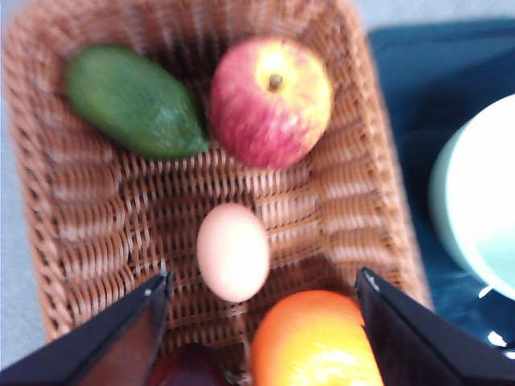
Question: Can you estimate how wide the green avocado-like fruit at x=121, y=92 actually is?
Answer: Maybe 4.7 centimeters.

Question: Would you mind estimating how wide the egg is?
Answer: It's about 4.3 centimeters across.

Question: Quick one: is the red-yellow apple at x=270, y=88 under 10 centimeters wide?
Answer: Yes

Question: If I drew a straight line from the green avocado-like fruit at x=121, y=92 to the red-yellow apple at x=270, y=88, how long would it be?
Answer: Roughly 7.8 centimeters.

